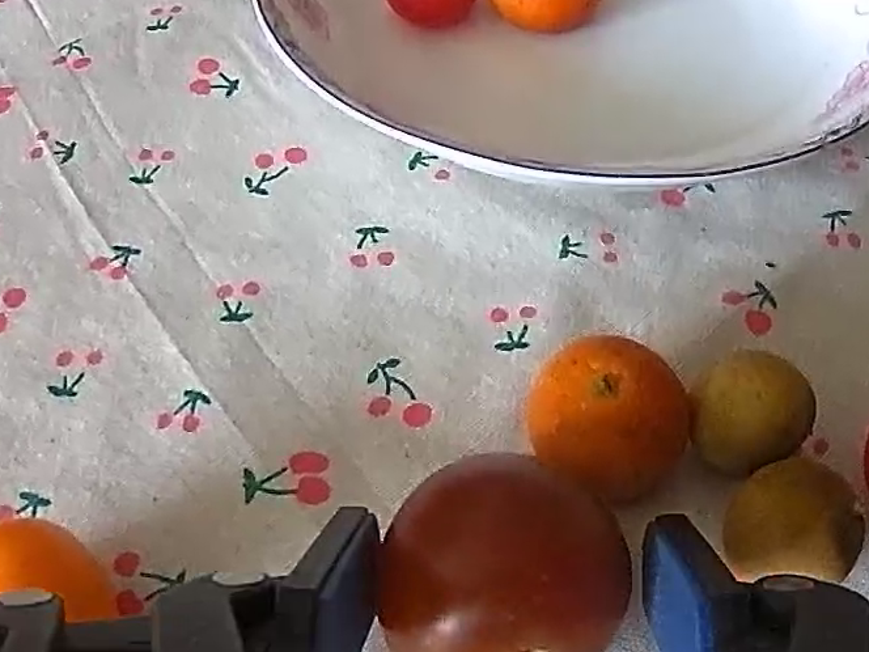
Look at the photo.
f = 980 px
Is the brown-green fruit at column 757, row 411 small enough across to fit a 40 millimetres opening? yes
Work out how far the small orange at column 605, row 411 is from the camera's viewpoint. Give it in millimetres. 175 millimetres
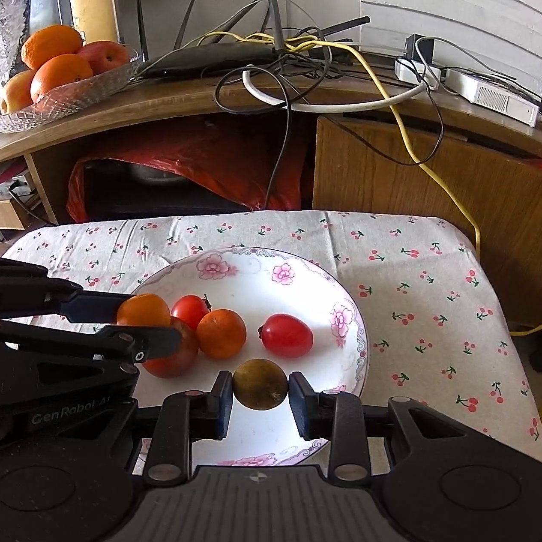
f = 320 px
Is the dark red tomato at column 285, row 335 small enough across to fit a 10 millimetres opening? no
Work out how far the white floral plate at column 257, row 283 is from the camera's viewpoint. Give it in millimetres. 260 millimetres
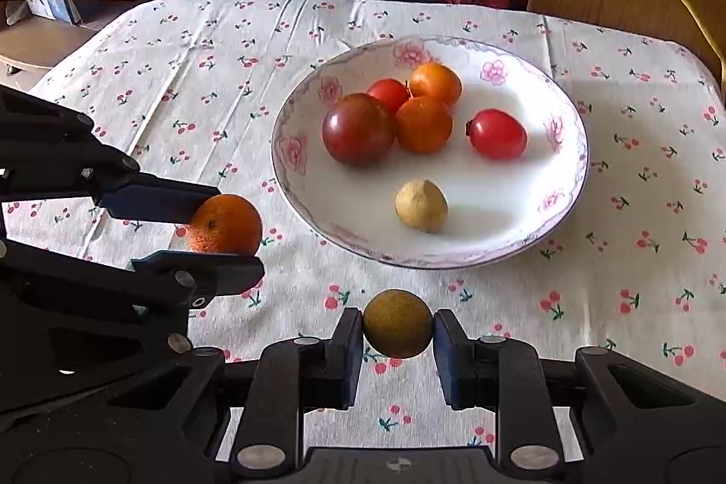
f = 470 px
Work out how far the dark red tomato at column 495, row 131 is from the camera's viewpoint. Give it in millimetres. 266 millimetres
